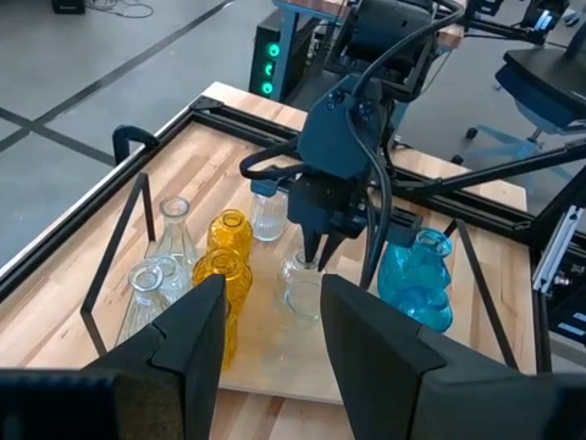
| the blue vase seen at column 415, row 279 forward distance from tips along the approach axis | 34 centimetres. |
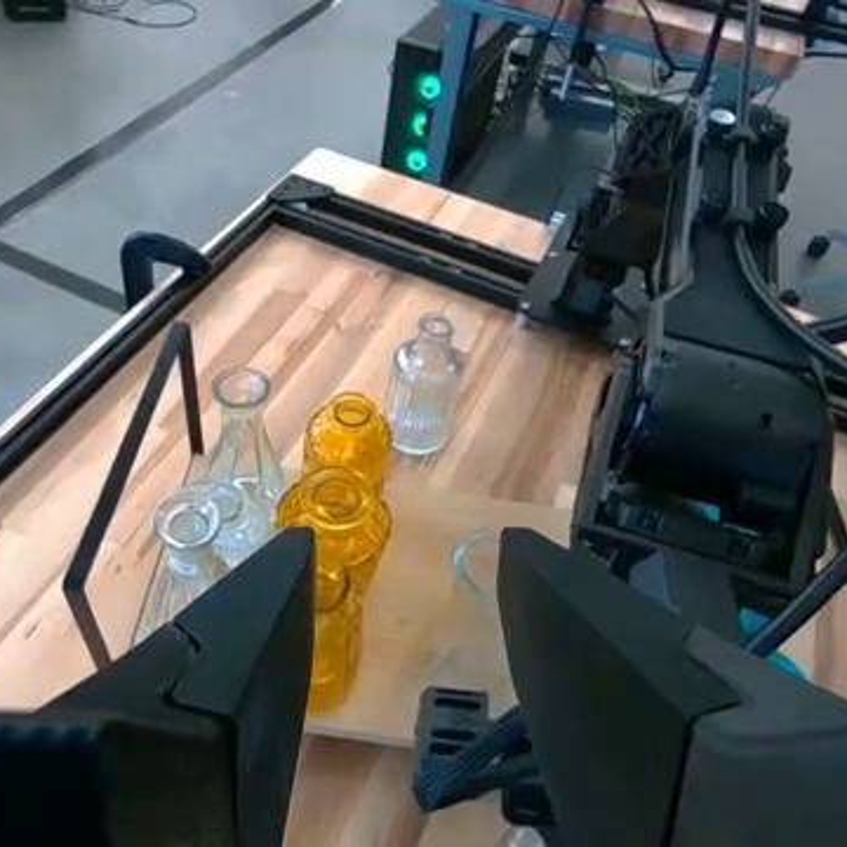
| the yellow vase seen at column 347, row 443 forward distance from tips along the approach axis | 38 centimetres. |
